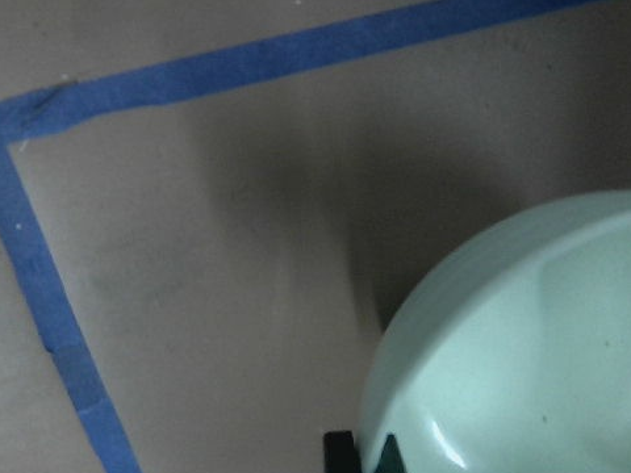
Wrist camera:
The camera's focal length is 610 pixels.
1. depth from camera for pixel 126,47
about 5.8 in
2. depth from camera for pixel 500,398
about 7.6 in
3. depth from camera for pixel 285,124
about 6.5 in
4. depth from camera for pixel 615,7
about 7.0 in
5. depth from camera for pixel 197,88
about 6.1 in
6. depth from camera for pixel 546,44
about 6.9 in
